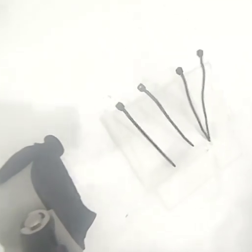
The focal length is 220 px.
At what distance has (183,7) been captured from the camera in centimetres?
21.5

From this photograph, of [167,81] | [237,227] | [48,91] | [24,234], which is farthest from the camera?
[237,227]

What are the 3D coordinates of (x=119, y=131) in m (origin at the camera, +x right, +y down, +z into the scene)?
(-0.003, 0.006, 0.204)

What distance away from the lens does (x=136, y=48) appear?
8.08 inches

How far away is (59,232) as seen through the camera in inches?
3.31

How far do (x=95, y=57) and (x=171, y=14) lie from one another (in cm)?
8.3

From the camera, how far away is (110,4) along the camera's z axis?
0.655 feet

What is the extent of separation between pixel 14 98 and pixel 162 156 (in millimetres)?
129

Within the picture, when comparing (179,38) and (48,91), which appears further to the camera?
(179,38)

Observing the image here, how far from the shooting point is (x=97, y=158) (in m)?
0.20

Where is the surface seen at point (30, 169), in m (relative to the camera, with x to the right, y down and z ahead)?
(-0.039, 0.020, 0.105)

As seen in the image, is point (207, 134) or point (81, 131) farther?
point (207, 134)

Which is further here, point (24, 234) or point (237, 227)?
point (237, 227)

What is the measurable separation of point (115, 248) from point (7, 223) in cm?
14.3

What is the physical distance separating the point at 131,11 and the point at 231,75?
0.398 ft

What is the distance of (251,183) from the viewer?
0.803 ft

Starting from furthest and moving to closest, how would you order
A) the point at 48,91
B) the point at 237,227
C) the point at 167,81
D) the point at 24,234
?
the point at 237,227, the point at 167,81, the point at 48,91, the point at 24,234

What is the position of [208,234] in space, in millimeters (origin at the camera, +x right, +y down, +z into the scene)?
(98, 130, 231)

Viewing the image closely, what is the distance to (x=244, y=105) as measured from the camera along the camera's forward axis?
9.33 inches

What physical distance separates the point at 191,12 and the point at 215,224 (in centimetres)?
23.2

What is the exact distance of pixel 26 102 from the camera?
18.7 cm

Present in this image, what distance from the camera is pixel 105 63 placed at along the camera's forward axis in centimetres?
20.0

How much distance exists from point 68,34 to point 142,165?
0.12 meters
